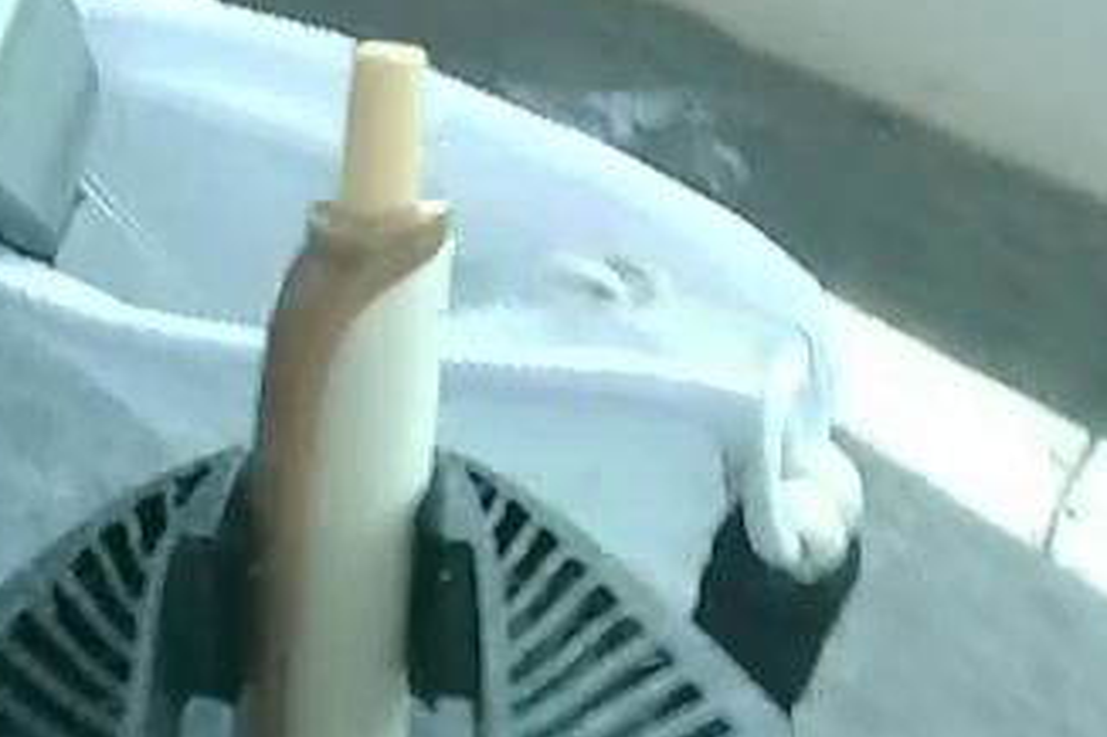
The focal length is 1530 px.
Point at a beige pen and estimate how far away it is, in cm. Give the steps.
Pixel: (341, 303)
Endpoints: (256, 523), (412, 536)
Size in pixels = sqrt((412 - 256)**2 + (536 - 523)**2) = 157 px
Real size ~ 1.2 cm
Distance from the camera = focal length * real size / size in pixels = 1530 * 1.2 / 157 = 11.7 cm
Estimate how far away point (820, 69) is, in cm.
54.4
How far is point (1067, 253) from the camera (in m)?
0.469
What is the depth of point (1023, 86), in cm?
49.6
